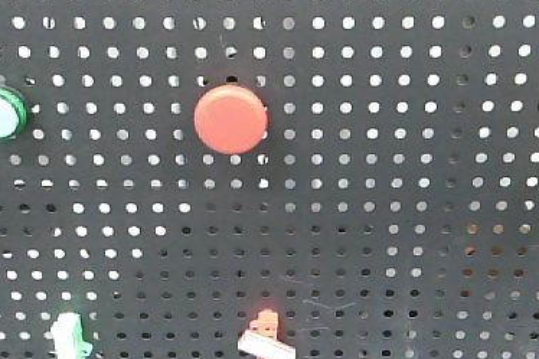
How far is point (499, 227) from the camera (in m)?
0.430
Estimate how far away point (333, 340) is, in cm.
46.8
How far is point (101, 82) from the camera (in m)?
0.389
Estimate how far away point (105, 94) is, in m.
0.391
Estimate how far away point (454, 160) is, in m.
0.410
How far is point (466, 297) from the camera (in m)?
0.452
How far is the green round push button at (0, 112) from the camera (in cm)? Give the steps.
Actual span ≈ 3.0 cm
Endpoints: (0, 85), (0, 140)
Apparent span = 140 - 85 = 55 px
Focal length ≈ 710 px
Distance from the camera = focal length × actual span / apparent span = 710 × 3.0 / 55 = 38.7 cm
